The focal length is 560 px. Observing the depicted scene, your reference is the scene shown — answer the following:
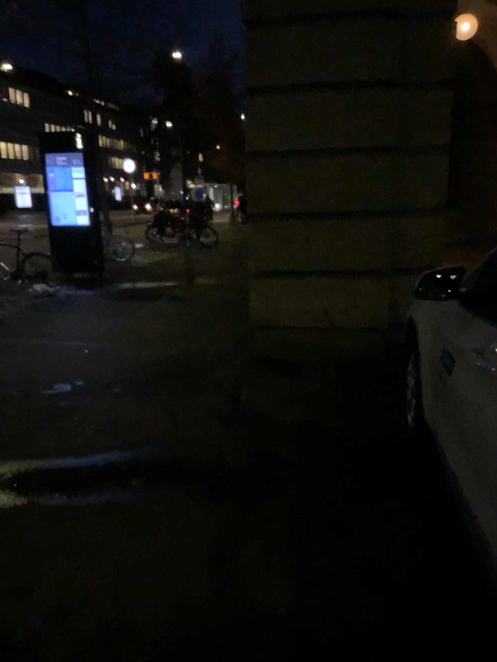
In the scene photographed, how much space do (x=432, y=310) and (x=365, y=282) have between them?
240cm

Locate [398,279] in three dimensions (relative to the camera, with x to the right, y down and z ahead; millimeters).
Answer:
(1320, -388, 4844)

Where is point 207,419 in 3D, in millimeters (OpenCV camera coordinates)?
(-270, 639, 3719)

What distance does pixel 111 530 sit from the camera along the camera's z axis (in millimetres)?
2451

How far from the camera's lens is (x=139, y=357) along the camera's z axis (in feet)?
16.4

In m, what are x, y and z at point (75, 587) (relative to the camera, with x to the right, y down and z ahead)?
(-0.65, 0.99, 2.09)

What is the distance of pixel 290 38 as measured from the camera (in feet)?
14.5

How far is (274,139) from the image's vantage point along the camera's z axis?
463 centimetres

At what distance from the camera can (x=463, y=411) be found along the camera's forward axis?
6.56ft

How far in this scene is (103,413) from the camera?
12.3 feet

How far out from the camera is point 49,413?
147 inches

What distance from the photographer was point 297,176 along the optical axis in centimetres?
471

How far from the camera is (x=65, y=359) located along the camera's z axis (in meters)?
4.88

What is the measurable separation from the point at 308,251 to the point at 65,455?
2.69m
